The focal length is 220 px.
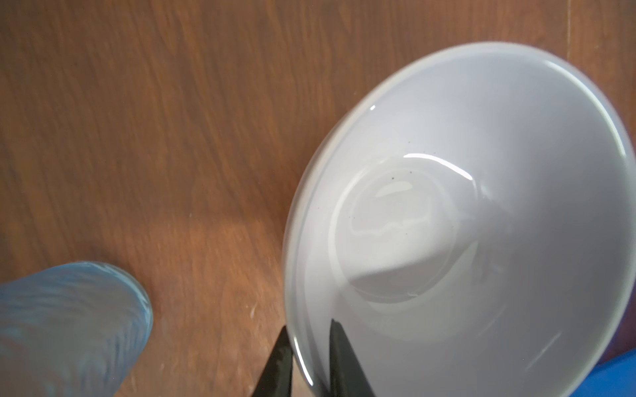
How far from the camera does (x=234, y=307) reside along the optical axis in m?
0.143

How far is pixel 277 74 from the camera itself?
0.128 meters

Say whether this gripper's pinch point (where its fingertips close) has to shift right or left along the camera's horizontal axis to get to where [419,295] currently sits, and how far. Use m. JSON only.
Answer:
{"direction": "right", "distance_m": 0.066}

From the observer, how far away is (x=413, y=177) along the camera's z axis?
0.127 meters

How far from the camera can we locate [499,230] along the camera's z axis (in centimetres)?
12.2

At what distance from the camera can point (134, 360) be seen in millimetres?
123

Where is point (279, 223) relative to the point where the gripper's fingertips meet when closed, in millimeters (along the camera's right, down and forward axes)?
(-20, -41, 45)

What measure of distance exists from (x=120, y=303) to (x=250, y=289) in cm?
6.6

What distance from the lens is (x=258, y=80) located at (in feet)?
0.416

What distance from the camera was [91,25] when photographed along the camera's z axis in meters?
0.112

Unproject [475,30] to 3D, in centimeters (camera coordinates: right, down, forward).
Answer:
(10.4, -10.5, 14.2)

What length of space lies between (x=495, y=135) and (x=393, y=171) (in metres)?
0.048

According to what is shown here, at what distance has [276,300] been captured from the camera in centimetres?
14.6

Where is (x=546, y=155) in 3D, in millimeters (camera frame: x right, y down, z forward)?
(101, -21, 96)

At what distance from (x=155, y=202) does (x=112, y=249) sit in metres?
0.035

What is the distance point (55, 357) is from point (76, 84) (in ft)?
0.387

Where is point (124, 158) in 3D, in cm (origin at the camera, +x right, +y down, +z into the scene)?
(-10.3, -2.5, 12.2)

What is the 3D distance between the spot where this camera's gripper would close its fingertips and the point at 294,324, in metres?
0.021

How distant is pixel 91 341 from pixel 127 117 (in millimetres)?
103

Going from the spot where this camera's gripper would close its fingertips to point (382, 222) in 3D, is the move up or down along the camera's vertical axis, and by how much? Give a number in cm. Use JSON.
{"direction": "up", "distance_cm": 4.2}

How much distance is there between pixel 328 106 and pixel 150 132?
10.0cm

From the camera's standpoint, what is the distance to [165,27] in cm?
11.7
